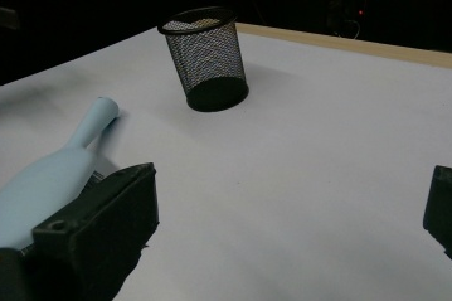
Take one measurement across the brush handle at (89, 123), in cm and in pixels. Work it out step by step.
True size ≈ 2.3 cm
Edge pixels: (84, 118), (99, 133)
Size in pixels = √((99 − 84)² + (133 − 118)²) = 21 px
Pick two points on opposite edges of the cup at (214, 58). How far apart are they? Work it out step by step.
True size ≈ 7.4 cm
Edge pixels: (175, 65), (240, 54)
Size in pixels = √((240 − 175)² + (65 − 54)²) = 66 px
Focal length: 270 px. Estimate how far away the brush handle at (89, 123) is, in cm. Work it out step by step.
Depth = focal length × true size ÷ size in pixels = 270 × 2.3 ÷ 21 = 29.6 cm
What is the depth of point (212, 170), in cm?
26.0
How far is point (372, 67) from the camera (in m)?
0.368
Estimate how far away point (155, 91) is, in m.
0.404
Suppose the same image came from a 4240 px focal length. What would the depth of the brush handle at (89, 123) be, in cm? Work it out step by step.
Depth = focal length × true size ÷ size in pixels = 4240 × 2.3 ÷ 21 = 464.4 cm
